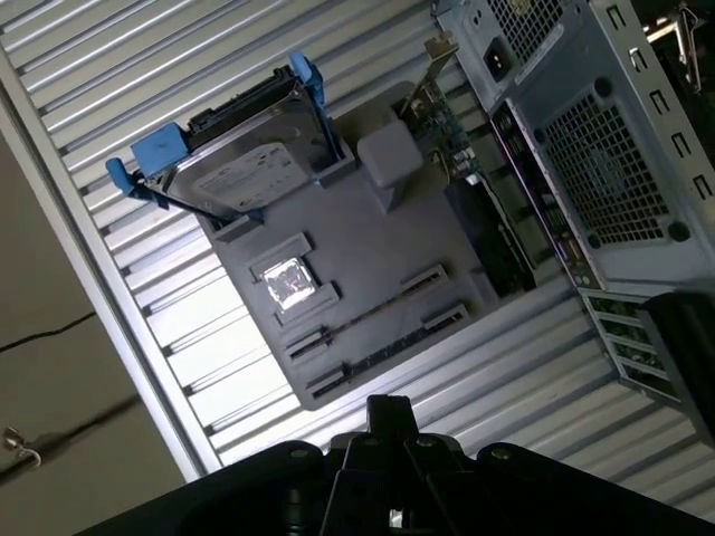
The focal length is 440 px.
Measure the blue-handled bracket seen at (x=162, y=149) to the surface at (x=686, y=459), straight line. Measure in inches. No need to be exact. 18 in
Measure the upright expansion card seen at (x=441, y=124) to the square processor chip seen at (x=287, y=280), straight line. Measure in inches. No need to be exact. 7 in
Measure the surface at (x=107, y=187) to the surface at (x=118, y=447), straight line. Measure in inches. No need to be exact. 42 in
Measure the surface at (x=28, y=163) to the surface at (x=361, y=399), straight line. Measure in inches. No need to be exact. 14 in
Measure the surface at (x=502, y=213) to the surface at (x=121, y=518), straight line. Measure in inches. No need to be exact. 11 in
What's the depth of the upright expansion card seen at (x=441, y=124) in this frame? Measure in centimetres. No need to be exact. 31 cm
